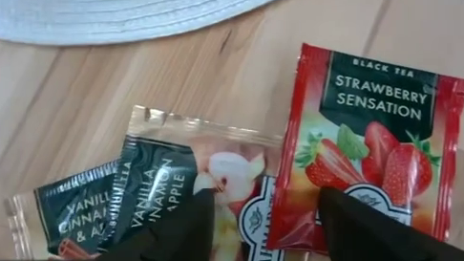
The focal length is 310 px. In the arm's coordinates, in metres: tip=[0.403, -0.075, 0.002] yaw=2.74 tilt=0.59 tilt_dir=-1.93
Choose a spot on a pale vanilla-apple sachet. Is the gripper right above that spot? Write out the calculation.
Pale vanilla-apple sachet: pixel (221, 179)
Going straight down, the gripper lands at: (270, 203)
Error right in the picture ≈ -0.018 m
Error up in the picture ≈ 0.010 m
Picture right, in the arm's axes = (cos(yaw), sin(yaw)) = (cos(2.74), sin(2.74)) = (-0.920, 0.391)
Picture up, in the arm's axes = (-sin(yaw), cos(yaw)) = (-0.391, -0.920)
Move = error right × picture right + error up × picture up = -0.018 × (-0.920, 0.391) + 0.010 × (-0.391, -0.920) = (0.013, -0.016) m
Goal = tip + move = (0.403, -0.075) + (0.013, -0.016) = (0.416, -0.091) m
Distance to move = √(0.013² + (-0.016)²) = 0.021 m
Lined up (within 0.02 m)? 0.021 ≥ 0.02, so no
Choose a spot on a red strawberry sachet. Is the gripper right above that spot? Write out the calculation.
Red strawberry sachet: pixel (373, 156)
Going straight down, the gripper lands at: (270, 203)
Error right in the picture ≈ 0.037 m
Error up in the picture ≈ 0.017 m
Picture right, in the arm's axes = (cos(yaw), sin(yaw)) = (cos(2.74), sin(2.74)) = (-0.920, 0.391)
Picture up, in the arm's axes = (-sin(yaw), cos(yaw)) = (-0.391, -0.920)
Move = error right × picture right + error up × picture up = 0.037 × (-0.920, 0.391) + 0.017 × (-0.391, -0.920) = (-0.041, -0.001) m
Goal = tip + move = (0.403, -0.075) + (-0.041, -0.001) = (0.362, -0.076) m
Distance to move = √((-0.041)² + (-0.001)²) = 0.041 m
Lined up (within 0.02 m)? 0.041 ≥ 0.02, so no
